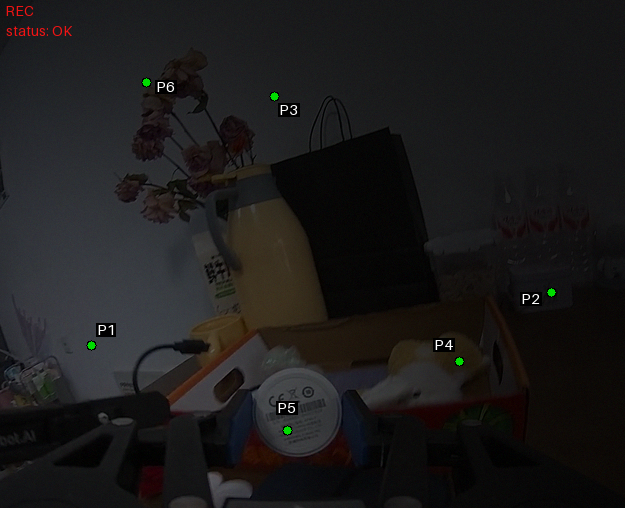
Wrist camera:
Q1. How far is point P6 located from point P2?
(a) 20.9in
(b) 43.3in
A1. (b)

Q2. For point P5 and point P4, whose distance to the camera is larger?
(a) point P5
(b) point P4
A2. (b)

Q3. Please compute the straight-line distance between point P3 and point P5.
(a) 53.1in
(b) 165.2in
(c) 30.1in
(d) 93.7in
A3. (c)

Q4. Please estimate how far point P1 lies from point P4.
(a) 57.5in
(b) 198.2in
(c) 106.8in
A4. (a)

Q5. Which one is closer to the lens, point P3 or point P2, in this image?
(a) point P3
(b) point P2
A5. (b)

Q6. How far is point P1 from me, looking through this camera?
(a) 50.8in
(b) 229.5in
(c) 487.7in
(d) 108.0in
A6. (a)

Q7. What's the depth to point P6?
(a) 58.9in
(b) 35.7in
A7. (b)

